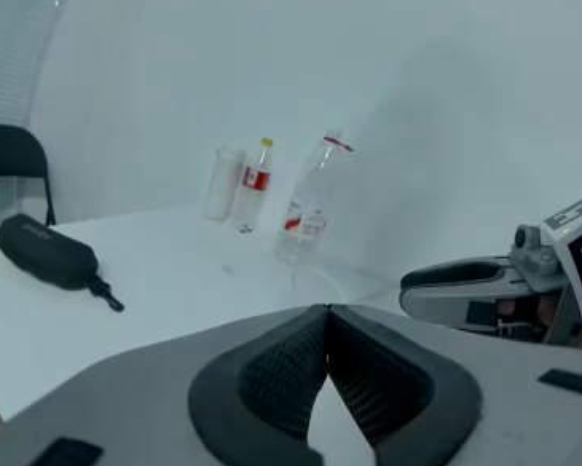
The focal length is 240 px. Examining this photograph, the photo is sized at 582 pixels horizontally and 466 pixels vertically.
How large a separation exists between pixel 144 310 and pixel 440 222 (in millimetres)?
592

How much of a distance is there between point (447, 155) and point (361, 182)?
217 mm

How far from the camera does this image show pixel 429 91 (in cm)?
43.9

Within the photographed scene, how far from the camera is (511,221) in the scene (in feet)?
1.438

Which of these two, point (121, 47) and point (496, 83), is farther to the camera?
point (121, 47)

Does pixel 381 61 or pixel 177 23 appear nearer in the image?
pixel 381 61

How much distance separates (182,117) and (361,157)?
56.3 centimetres

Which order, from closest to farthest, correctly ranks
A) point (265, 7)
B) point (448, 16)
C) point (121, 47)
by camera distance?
point (448, 16) < point (265, 7) < point (121, 47)

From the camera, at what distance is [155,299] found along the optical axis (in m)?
0.320

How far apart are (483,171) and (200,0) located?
40.44 inches

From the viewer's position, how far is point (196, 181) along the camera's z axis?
70.8 cm

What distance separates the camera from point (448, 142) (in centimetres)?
45.4

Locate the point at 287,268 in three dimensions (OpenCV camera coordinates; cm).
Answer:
(-0.7, 7.7, 51.9)

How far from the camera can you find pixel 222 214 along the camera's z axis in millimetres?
635

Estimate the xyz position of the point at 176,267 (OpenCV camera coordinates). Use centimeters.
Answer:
(-19.4, 6.2, 40.3)

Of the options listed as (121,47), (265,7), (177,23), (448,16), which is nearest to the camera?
(448,16)

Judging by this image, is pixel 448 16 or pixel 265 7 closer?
pixel 448 16

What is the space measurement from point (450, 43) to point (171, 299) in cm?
77.3

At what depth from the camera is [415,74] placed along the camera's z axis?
0.440m

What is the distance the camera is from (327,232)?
61.2 cm

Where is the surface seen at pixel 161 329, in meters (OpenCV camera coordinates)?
(-0.156, 0.120, 0.279)

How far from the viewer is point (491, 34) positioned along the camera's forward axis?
1.106 feet
